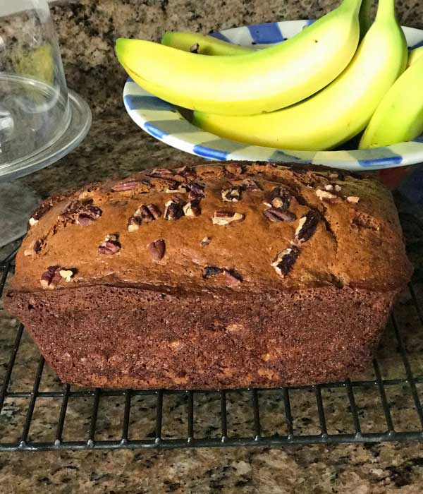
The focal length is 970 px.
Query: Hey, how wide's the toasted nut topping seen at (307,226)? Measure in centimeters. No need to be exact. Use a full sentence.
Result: Edge to edge, the toasted nut topping seen at (307,226) spans 1 cm.
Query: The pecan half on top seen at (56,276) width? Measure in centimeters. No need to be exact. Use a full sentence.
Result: Width-wise, the pecan half on top seen at (56,276) comes in at 1 cm.
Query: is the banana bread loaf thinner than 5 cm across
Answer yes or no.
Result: No
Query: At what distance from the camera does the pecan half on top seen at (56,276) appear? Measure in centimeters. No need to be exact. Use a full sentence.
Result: Judging by eye, the pecan half on top seen at (56,276) is 52 cm from the camera.
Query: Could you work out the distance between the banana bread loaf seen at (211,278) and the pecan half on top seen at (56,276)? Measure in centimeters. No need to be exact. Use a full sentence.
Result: A straight line from the banana bread loaf seen at (211,278) to the pecan half on top seen at (56,276) would be 8 cm long.
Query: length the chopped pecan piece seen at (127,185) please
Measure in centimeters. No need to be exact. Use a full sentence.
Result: The true length of the chopped pecan piece seen at (127,185), not its pixel size, is 2 cm.
